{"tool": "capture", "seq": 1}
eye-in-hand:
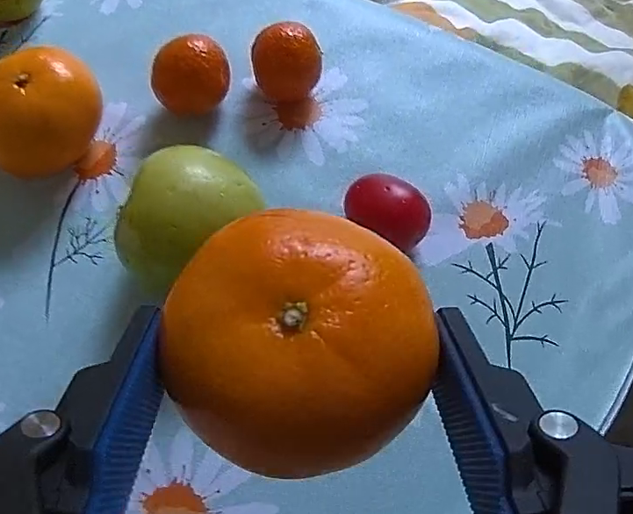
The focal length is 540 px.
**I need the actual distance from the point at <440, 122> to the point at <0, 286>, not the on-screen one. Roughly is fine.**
Straight line: 8 inches.

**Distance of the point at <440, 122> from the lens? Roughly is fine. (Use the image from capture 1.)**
10 inches from the camera.

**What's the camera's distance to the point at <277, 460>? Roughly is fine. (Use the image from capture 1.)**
It's 4 inches away.

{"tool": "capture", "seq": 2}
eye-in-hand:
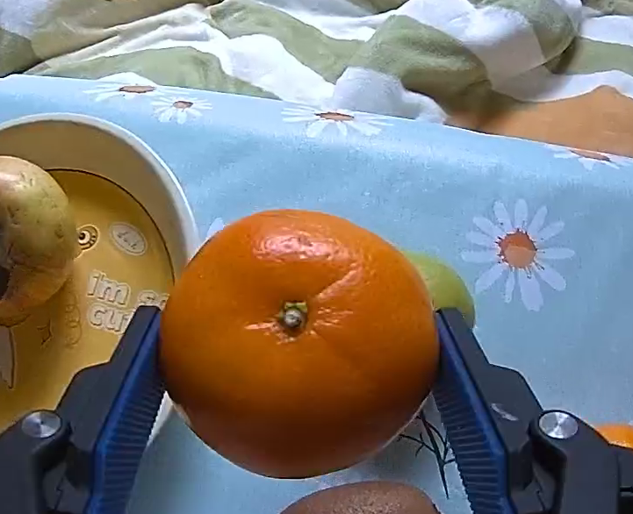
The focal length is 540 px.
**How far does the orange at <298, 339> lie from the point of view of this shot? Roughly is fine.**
Around 4 inches.

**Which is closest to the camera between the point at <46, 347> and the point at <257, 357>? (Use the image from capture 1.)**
It looks like the point at <257, 357> is nearer.

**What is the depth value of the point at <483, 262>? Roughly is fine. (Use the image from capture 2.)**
It's 10 inches away.

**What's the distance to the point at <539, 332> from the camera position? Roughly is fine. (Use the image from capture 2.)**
Somewhere near 9 inches.

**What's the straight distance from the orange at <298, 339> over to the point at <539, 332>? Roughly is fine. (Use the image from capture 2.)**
Straight line: 7 inches.

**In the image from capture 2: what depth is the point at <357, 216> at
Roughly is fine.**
Looks like 10 inches.

